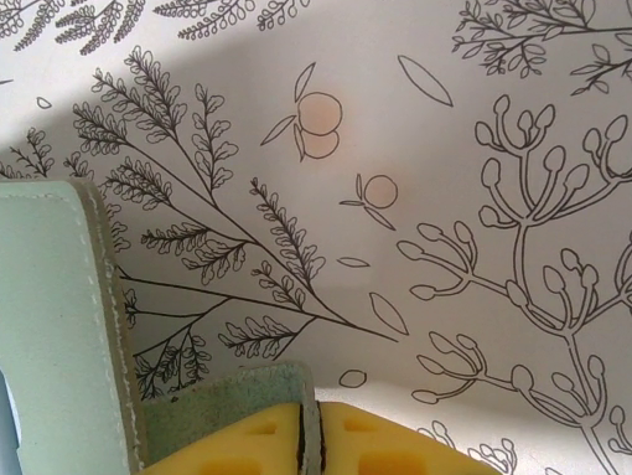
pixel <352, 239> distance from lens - 0.10 m
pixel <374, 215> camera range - 0.10 m
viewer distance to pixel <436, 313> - 0.10 m
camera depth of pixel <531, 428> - 0.10 m
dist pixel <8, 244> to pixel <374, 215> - 0.07 m
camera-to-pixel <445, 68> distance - 0.09 m
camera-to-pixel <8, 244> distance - 0.10 m
